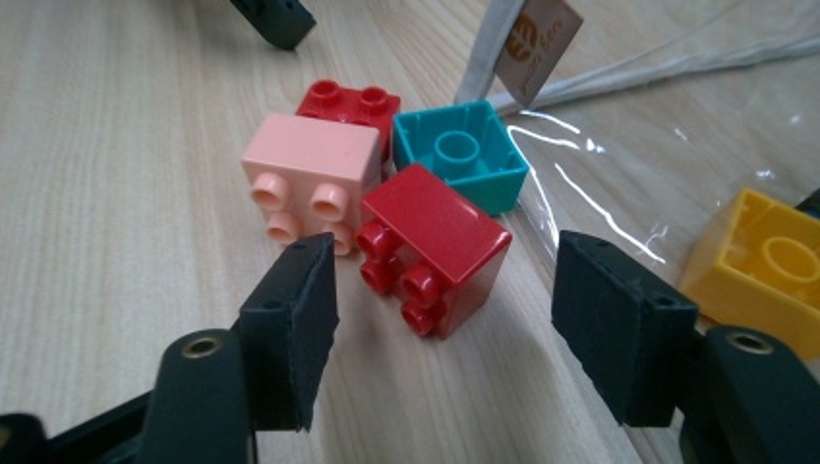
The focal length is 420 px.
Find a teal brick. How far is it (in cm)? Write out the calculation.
Pixel: (463, 151)
Edges: (398, 114), (525, 176)
Size in the image = sqrt((525 - 398)**2 + (176 - 114)**2) = 141 px
True size ~ 4.2 cm
Depth = focal length * true size / size in the image = 420 * 4.2 / 141 = 12.5 cm
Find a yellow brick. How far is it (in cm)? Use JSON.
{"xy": [764, 265], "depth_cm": 10.3}
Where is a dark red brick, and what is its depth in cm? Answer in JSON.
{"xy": [436, 248], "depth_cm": 9.1}
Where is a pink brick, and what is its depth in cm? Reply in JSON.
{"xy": [310, 161], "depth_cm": 10.4}
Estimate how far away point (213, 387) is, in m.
0.05
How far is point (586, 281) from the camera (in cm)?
7.9
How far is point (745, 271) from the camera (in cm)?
10.5
